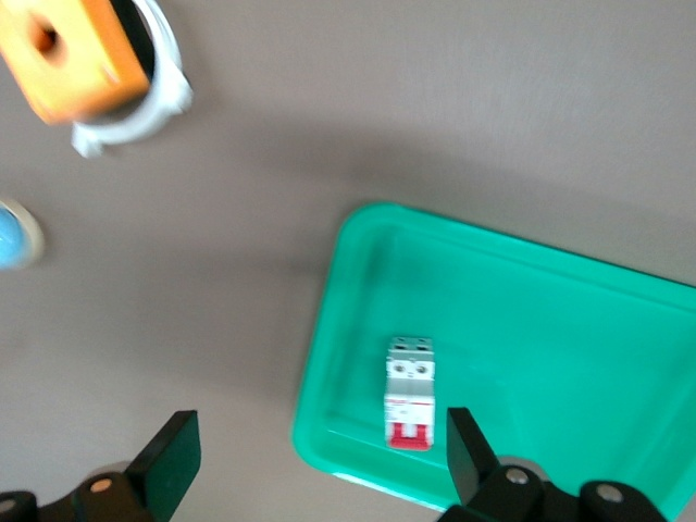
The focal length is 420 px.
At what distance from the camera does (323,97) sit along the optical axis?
1.045 feet

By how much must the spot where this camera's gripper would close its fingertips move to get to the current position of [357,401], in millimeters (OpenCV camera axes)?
(17, 72, 234)

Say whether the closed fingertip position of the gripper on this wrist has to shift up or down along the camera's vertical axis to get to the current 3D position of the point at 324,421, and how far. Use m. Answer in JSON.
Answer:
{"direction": "down", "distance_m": 0.093}

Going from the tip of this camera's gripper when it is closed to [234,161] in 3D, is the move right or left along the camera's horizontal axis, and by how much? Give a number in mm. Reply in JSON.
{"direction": "left", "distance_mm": 85}

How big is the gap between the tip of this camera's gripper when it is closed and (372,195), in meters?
0.21

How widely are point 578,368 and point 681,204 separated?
0.484ft

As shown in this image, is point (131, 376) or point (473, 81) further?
point (131, 376)

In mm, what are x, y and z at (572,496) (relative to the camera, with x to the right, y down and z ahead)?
(55, 58, 103)

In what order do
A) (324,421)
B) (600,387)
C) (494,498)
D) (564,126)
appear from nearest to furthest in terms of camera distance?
(494,498), (564,126), (600,387), (324,421)

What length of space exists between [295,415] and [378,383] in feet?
0.27

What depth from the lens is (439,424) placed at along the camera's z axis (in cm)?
39.1

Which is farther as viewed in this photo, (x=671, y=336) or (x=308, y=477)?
(x=308, y=477)

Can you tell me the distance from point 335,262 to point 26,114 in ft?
0.98

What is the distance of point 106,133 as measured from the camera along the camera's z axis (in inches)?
13.40

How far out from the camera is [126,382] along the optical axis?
43.9cm

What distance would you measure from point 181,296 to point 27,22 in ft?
0.76

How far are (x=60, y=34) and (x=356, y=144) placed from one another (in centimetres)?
20.8

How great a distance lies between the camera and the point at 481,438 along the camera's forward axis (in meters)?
0.12

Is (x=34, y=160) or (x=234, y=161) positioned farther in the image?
(x=34, y=160)

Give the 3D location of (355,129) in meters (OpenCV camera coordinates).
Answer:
(0.003, -0.102, 0.322)

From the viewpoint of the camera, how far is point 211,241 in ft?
1.22

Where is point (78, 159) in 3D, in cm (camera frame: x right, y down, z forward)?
(-24.0, -9.1, 36.8)

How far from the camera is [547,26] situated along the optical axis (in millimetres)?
281

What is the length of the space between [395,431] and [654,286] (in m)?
0.22

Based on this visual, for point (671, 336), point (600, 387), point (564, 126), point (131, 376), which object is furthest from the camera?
point (131, 376)

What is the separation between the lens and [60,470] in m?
0.50

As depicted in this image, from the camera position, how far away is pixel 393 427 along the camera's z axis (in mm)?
318
